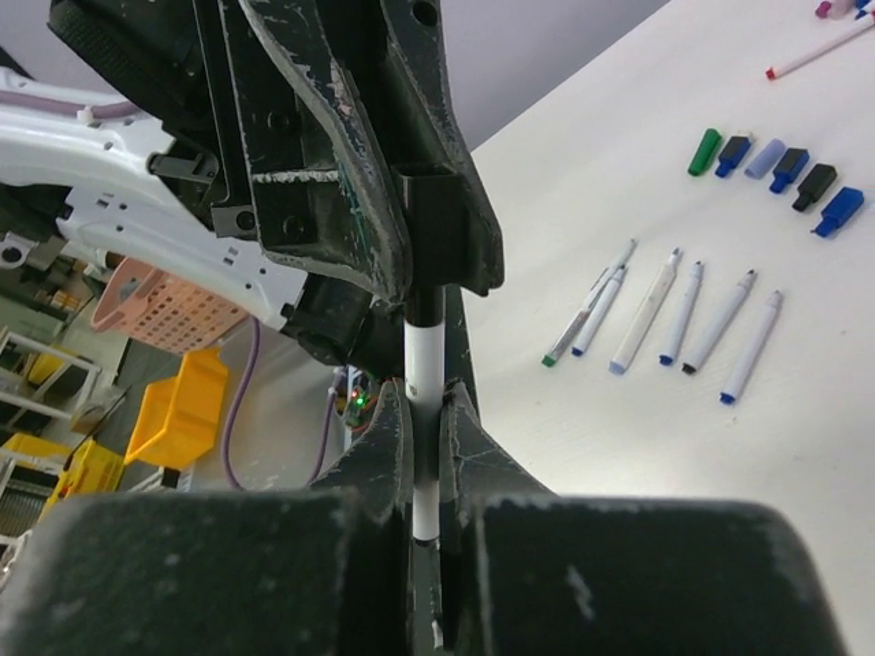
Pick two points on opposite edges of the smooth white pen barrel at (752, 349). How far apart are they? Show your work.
Actual size ≈ 8.3 cm
Endpoints: (725, 403), (781, 294)
Apparent size = √((781 − 725)² + (403 − 294)²) = 123 px
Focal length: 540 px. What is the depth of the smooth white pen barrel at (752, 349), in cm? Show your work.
Distance = focal length × actual size / apparent size = 540 × 8.3 / 123 = 36.4 cm
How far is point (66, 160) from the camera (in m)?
0.324
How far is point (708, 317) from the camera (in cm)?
37.9
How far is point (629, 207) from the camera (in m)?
0.476
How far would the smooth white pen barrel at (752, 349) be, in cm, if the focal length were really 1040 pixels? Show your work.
Distance = focal length × actual size / apparent size = 1040 × 8.3 / 123 = 70.2 cm
